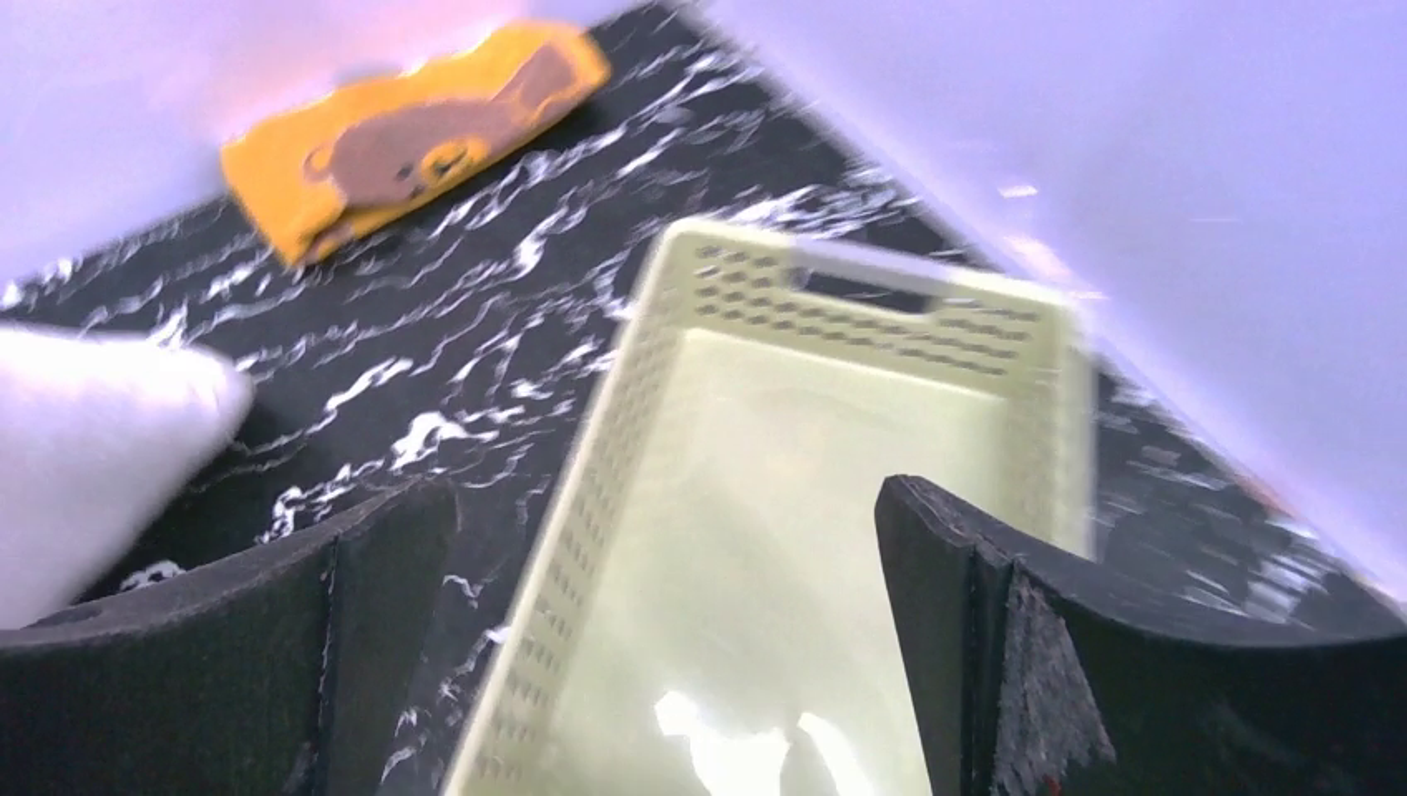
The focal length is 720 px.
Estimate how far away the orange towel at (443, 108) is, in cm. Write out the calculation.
Physical size ≈ 26.1 cm
Edges: (247, 213), (584, 34)
Apparent size = √((584 - 247)² + (213 - 34)²) = 382 px
Distance from the camera = focal length · physical size / apparent size = 720 · 26.1 / 382 = 49.2 cm
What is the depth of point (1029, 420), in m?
0.381
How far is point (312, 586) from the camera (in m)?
0.092
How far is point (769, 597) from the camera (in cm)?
36.2
